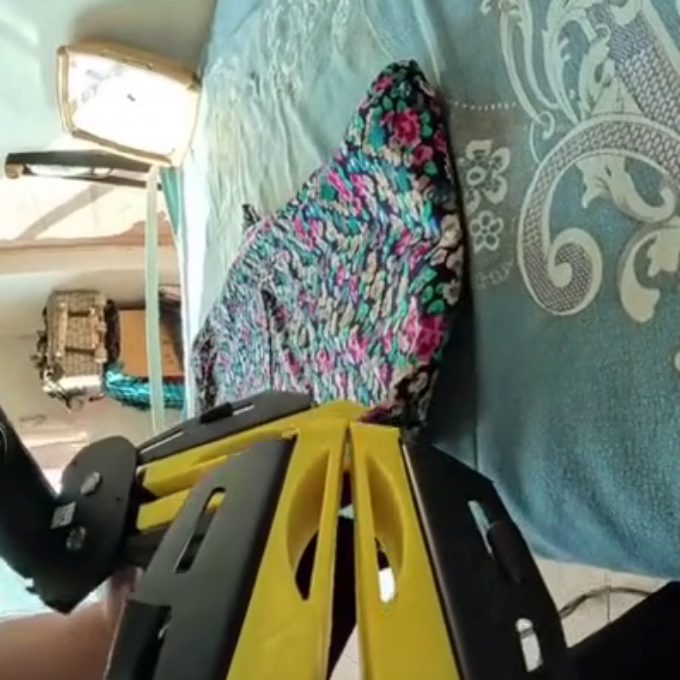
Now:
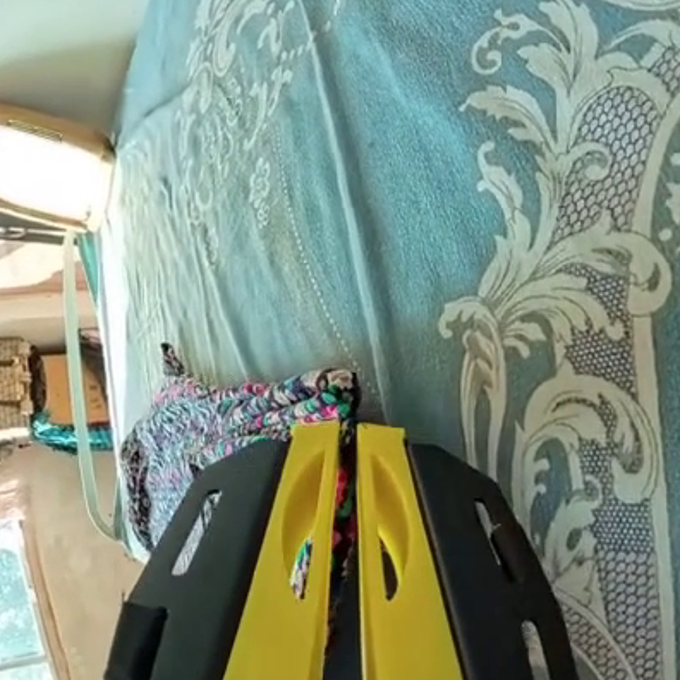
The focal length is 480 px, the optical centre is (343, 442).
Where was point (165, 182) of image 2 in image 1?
[253, 76]
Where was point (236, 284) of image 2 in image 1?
[317, 105]
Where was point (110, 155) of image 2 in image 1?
[197, 85]
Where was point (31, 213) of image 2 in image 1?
[118, 148]
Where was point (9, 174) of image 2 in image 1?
[99, 112]
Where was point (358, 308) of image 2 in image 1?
[419, 40]
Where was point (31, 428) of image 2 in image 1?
[103, 377]
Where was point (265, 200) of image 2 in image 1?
[344, 24]
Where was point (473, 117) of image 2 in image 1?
out of view
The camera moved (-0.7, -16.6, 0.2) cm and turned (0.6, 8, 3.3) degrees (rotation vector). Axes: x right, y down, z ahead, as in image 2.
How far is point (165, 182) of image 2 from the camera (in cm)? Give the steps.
Match in image 1: (253, 76)
Lens distortion: too large to triangulate
Depth ≈ 52.0 cm
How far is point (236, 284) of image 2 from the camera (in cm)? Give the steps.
Match in image 1: (317, 105)
Lens distortion: too large to triangulate
Depth ≈ 35.5 cm
